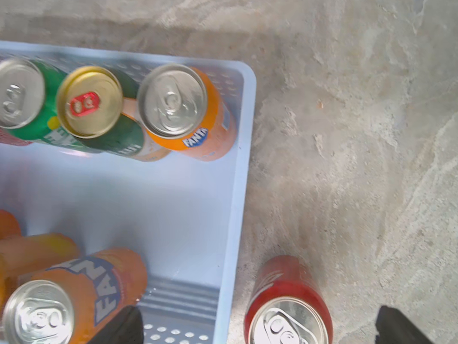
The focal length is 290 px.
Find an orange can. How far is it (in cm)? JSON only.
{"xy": [61, 308], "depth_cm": 21.4}
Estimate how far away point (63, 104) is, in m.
0.231
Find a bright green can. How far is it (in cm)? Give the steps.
Pixel: (20, 84)
Opposite edges: (35, 141), (50, 65)
Apparent size = √((50 - 35)² + (141 - 65)²) = 77 px
True size ≈ 6.1 cm
Distance = focal length · true size / apparent size = 290 · 6.1 / 77 = 23.0 cm
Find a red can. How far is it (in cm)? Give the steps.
Pixel: (289, 330)
Opposite edges: (245, 341), (324, 302)
Apparent size = √((324 - 245)² + (341 - 302)²) = 88 px
True size ≈ 6.1 cm
Distance = focal length · true size / apparent size = 290 · 6.1 / 88 = 20.1 cm
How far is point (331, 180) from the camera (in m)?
0.317
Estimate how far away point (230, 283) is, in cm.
23.4
